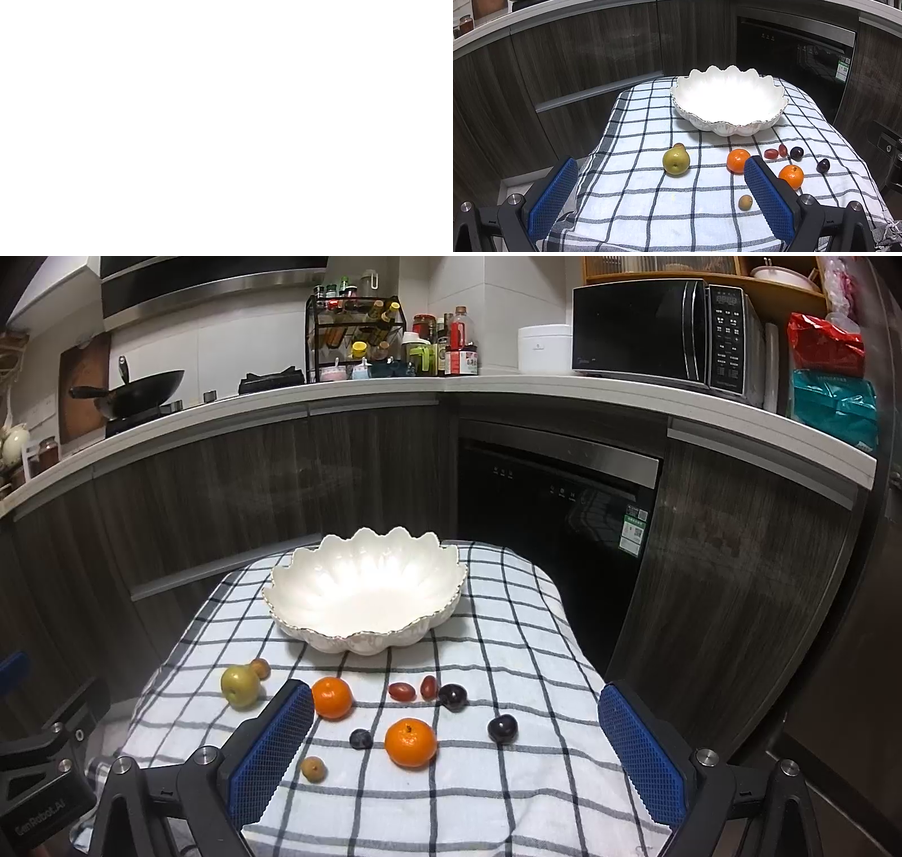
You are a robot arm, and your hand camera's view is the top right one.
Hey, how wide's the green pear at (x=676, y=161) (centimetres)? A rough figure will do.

~5 cm

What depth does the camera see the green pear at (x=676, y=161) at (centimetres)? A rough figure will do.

~33 cm

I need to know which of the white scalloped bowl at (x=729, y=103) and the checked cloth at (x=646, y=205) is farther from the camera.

the white scalloped bowl

